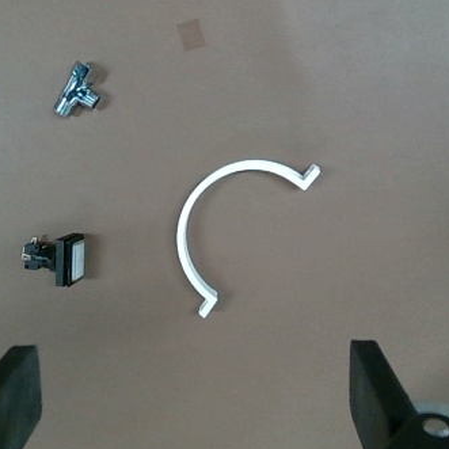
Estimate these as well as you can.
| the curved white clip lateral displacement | right by 83 millimetres |
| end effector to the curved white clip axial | 374 millimetres |
